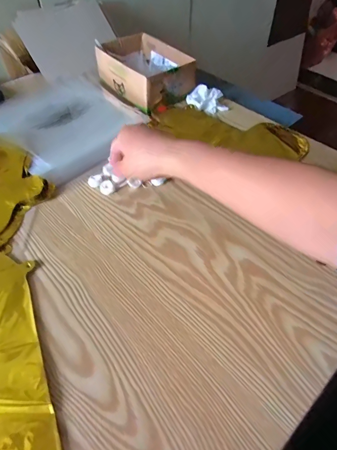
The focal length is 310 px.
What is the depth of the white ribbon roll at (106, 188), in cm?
46.8
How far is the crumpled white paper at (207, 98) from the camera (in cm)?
60.7
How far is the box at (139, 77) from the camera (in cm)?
64.9
